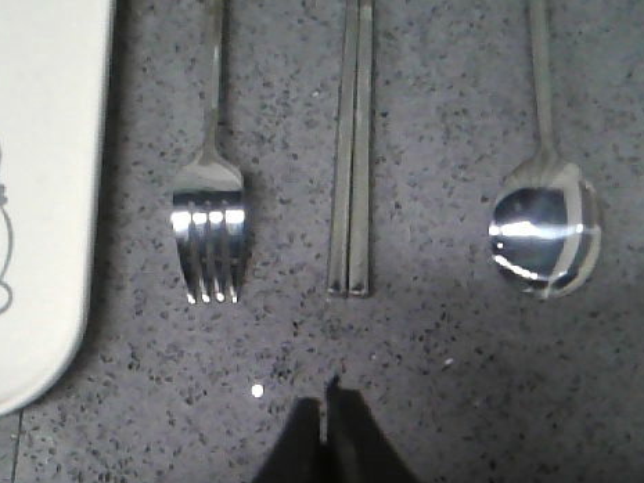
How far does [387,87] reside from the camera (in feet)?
0.839

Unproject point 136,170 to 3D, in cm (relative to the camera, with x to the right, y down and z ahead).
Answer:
(-6.7, -2.5, 24.7)

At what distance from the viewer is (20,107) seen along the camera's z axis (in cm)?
25.4

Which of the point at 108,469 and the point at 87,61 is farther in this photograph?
the point at 87,61

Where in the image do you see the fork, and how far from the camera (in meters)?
(211, 220), 0.227 meters

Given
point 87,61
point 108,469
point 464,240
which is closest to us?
point 108,469

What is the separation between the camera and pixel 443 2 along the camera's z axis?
0.876 feet

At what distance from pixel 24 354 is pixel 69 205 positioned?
0.176 ft

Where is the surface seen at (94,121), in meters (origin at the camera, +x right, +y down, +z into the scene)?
(-0.078, -0.041, 0.236)

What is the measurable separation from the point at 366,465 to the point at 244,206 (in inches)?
5.99

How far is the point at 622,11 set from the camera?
0.263 metres

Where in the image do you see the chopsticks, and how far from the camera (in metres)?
(355, 137), 0.248 metres

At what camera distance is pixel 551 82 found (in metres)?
0.255

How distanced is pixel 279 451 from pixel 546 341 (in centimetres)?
15.4

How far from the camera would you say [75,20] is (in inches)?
10.47

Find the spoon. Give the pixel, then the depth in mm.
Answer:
[544, 227], 235 mm

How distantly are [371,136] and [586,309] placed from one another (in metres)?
0.095

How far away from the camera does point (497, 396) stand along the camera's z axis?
219 millimetres

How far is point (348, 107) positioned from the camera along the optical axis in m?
0.252
